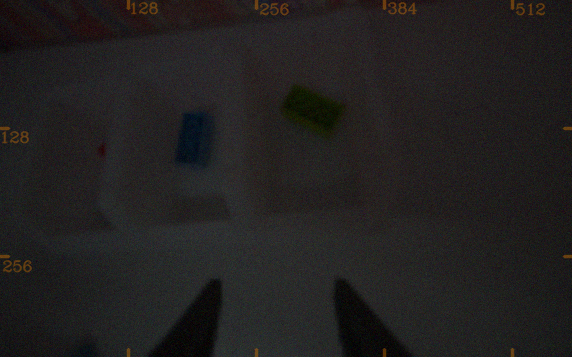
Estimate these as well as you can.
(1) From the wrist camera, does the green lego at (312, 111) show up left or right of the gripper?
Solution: Right.
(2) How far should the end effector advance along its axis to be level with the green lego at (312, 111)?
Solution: Around 17.3 centimeters.
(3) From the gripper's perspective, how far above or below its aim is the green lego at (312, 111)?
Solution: 4.8 centimeters up.
